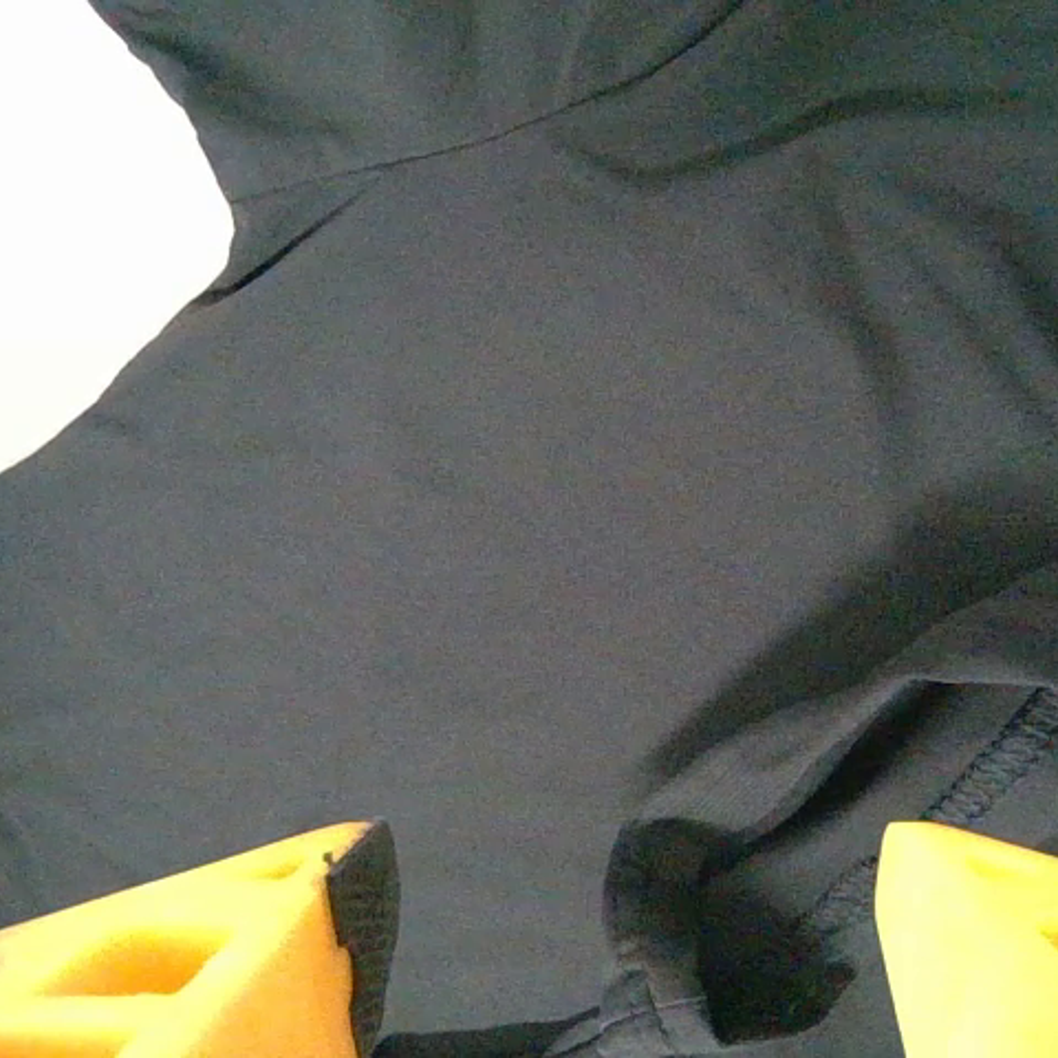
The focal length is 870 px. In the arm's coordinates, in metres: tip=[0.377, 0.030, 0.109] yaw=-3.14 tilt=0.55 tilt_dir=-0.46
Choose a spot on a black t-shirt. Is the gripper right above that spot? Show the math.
Black t-shirt: pixel (587, 441)
Where the gripper would land: (862, 621)
Error right in the image ≈ -0.064 m
Error up in the image ≈ 0.034 m
Image right, in the arm's axes = (cos(yaw), sin(yaw)) = (cos(-3.14), sin(-3.14)) = (-1.000, -0.002)
Image up, in the arm's axes = (-sin(yaw), cos(yaw)) = (0.002, -1.000)
Move = error right × image right + error up × image up = -0.064 × (-1.000, -0.002) + 0.034 × (0.002, -1.000) = (0.064, -0.034) m
New position = tip + move = (0.377, 0.030) + (0.064, -0.034) = (0.441, -0.004) m
Distance to move = √(0.064² + (-0.034)²) = 0.072 m
Lined up (within 0.02 m)? 0.072 ≥ 0.02, so no
